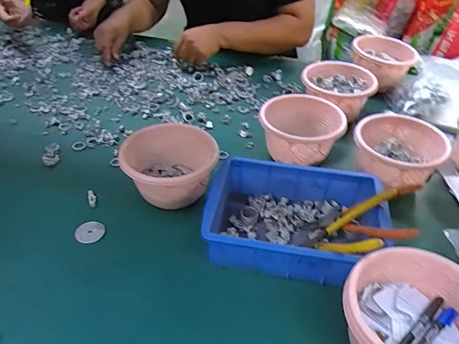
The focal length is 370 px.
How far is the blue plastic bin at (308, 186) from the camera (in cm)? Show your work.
Edges: (206, 200), (391, 226)
True size ≈ 27.8 cm
Apparent size = √((391 - 206)² + (226 - 200)²) = 187 px
Depth = focal length · true size / apparent size = 370 · 27.8 / 187 = 55.0 cm
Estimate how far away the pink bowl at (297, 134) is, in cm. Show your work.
Edges: (259, 121), (347, 121)
True size ≈ 16.2 cm
Apparent size = 347 - 259 = 88 px
Depth = focal length · true size / apparent size = 370 · 16.2 / 88 = 68.1 cm
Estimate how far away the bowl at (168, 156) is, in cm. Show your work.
Edges: (117, 157), (219, 157)
True size ≈ 16.2 cm
Apparent size = 219 - 117 = 102 px
Depth = focal length · true size / apparent size = 370 · 16.2 / 102 = 58.8 cm
